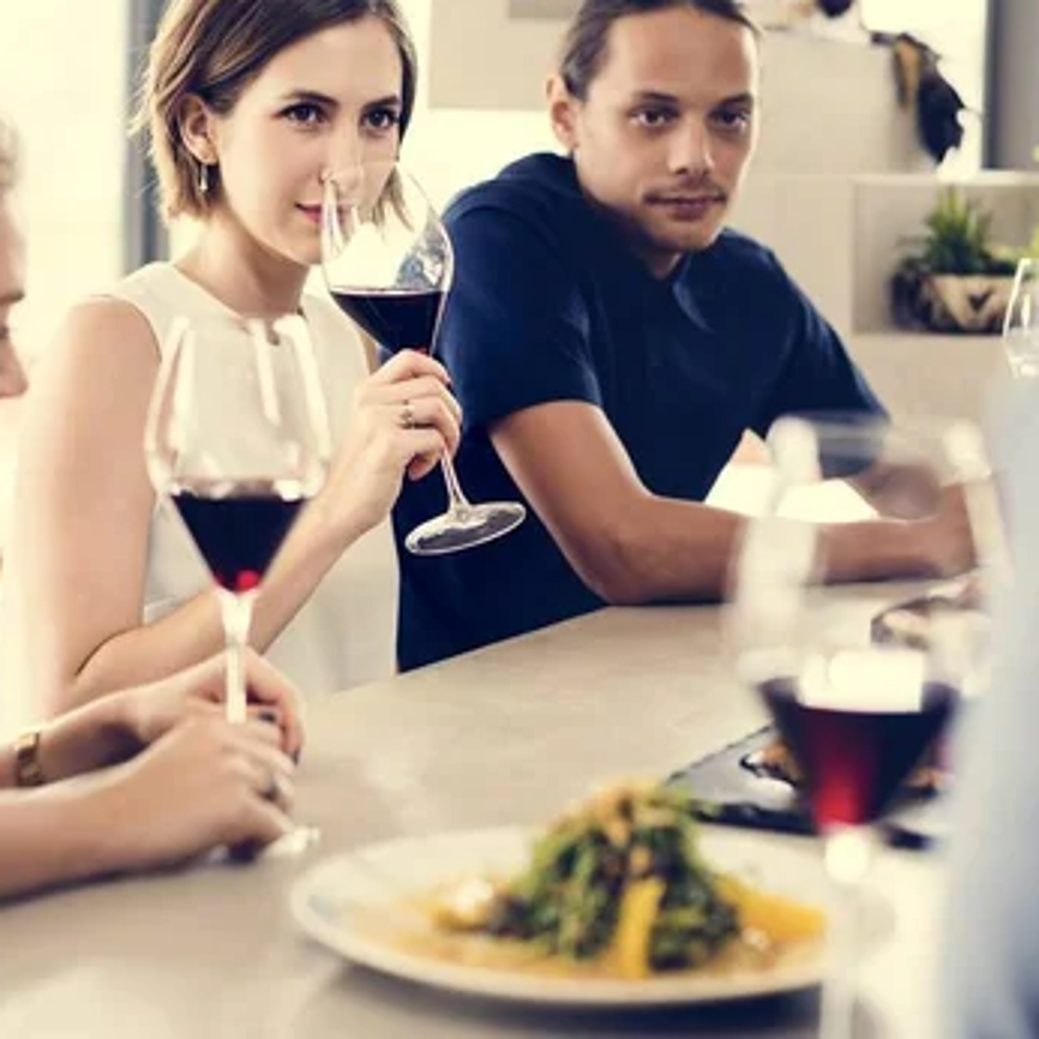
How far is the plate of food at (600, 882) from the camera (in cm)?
118.7
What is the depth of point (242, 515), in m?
1.410
